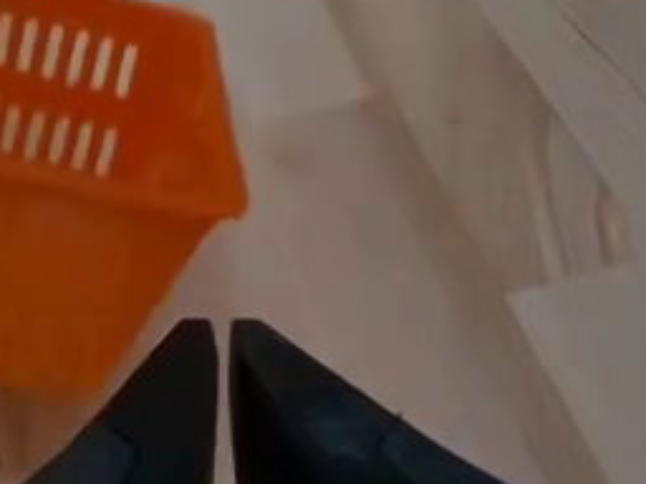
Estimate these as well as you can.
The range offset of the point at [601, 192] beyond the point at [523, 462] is 49 mm.
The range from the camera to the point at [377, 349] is 227 mm.
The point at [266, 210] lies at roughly 248 mm from the camera.
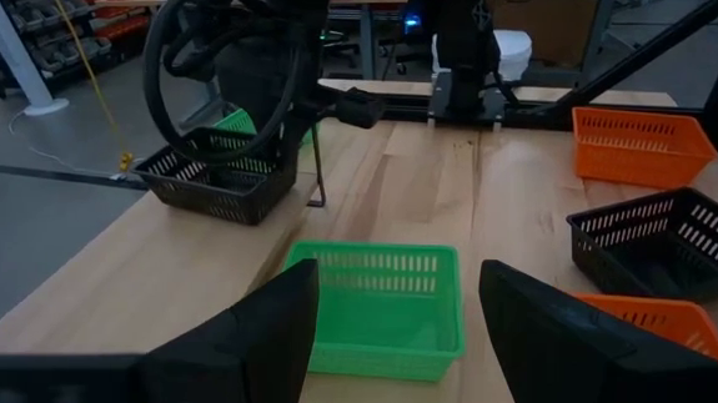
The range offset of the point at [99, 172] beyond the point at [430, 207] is 1832 mm.
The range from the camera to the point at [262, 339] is 64 mm.
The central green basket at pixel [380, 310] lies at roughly 380 mm from the camera.
